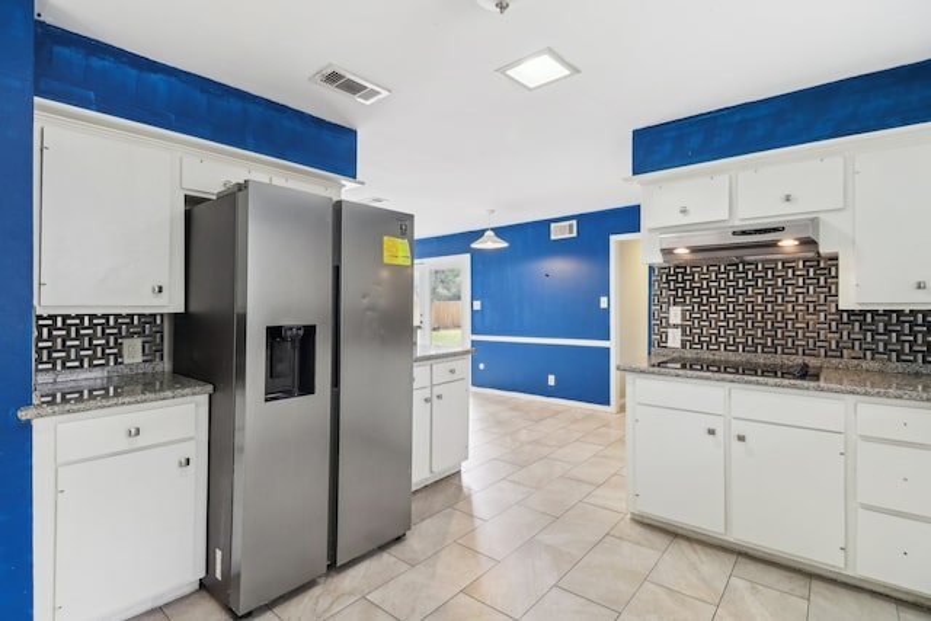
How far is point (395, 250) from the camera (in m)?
2.46
